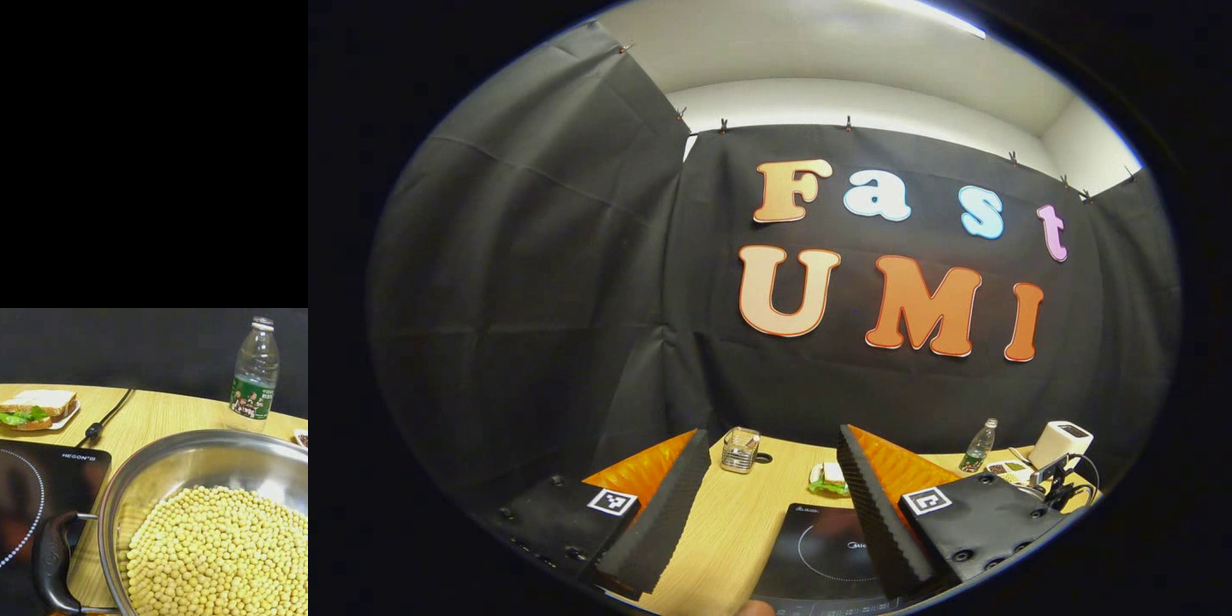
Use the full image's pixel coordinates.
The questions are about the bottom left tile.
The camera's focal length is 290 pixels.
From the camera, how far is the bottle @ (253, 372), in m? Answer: about 0.36 m
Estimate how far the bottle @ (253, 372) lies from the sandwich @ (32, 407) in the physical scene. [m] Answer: about 0.33 m
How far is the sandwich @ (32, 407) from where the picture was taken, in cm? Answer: about 40 cm
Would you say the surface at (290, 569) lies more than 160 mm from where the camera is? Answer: yes
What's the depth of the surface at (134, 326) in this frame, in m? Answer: about 0.60 m
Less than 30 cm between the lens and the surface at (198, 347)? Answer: no
